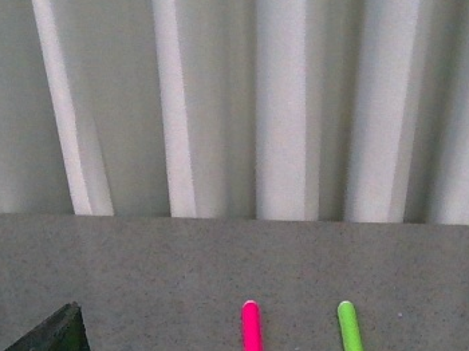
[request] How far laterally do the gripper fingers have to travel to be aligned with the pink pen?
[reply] Around 0.008 m to the left.
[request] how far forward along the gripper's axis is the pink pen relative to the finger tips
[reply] About 0.253 m, forward only.
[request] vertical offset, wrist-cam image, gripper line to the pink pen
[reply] Moving 0.261 m down aligns it.
